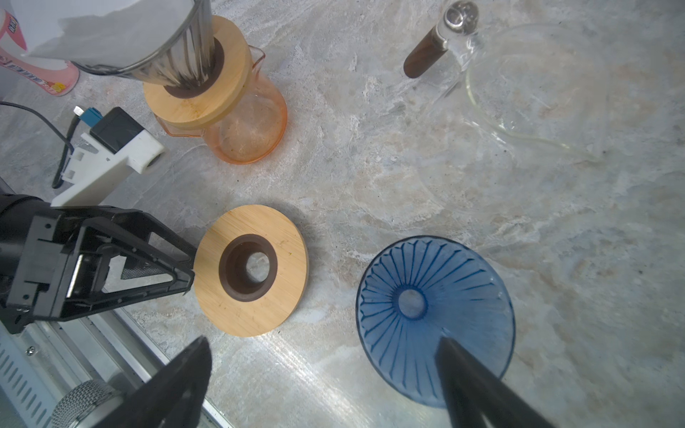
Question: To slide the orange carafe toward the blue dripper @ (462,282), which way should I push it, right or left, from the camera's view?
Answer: Right

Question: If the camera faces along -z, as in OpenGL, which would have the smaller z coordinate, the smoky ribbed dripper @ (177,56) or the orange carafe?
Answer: The orange carafe

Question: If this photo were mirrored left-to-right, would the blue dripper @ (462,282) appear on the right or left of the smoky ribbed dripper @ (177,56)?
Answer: Left

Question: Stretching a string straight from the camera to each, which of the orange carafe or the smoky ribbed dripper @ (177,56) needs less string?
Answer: The smoky ribbed dripper

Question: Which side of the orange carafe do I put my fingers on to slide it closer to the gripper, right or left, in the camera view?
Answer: Left

